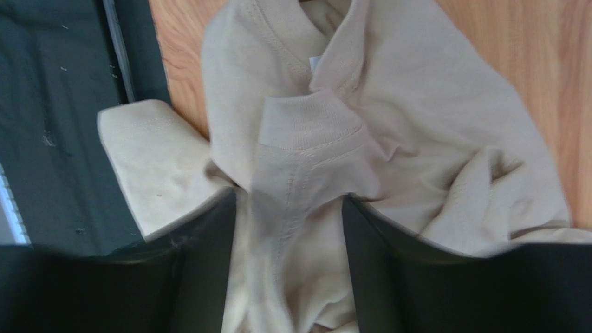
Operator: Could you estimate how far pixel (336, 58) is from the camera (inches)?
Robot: ~6.4 inches
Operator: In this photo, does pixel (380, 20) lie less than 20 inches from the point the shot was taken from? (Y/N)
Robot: Y
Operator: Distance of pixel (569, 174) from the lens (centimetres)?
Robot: ~20.2 centimetres
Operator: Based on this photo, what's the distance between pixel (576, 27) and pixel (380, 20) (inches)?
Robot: ~4.7 inches
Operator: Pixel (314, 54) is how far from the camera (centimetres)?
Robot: ~16.7 centimetres
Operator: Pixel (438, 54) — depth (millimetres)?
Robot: ~173 millimetres
